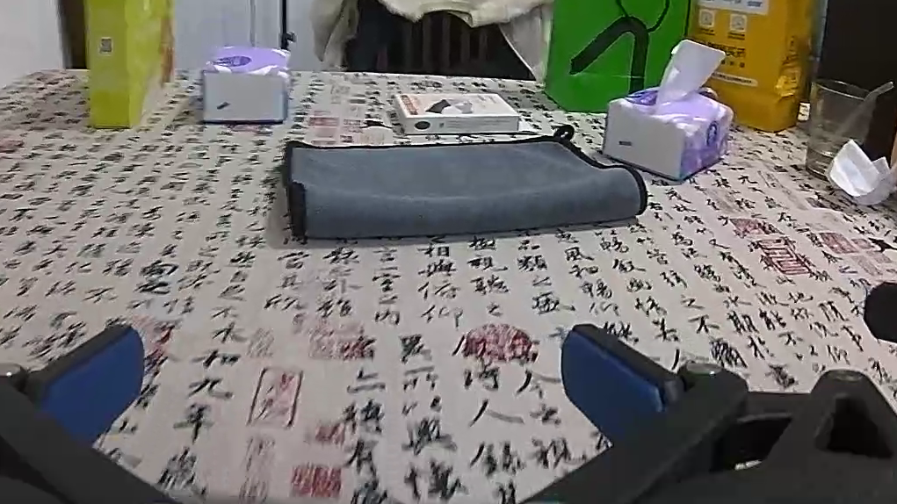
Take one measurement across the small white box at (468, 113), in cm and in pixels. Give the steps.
Actual size ~ 13.6 cm
Opposite edges: (396, 113), (516, 113)
Apparent size = 516 - 396 = 120 px
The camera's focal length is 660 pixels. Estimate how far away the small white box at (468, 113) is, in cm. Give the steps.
Depth = focal length * actual size / apparent size = 660 * 13.6 / 120 = 74.8 cm
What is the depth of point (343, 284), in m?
0.42
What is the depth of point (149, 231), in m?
0.49
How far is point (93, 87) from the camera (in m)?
0.70
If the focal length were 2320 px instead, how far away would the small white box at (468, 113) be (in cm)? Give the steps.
Depth = focal length * actual size / apparent size = 2320 * 13.6 / 120 = 262.9 cm
